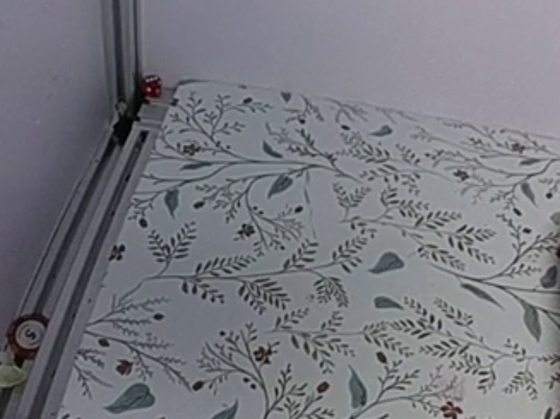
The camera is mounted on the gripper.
Camera-to-spot at pixel (89, 19) range?
Answer: approx. 49.4 centimetres
Camera-to-spot at pixel (187, 354) range?
Answer: approx. 39.7 centimetres
Camera-to-spot at pixel (208, 173) range?
Answer: approx. 51.8 centimetres
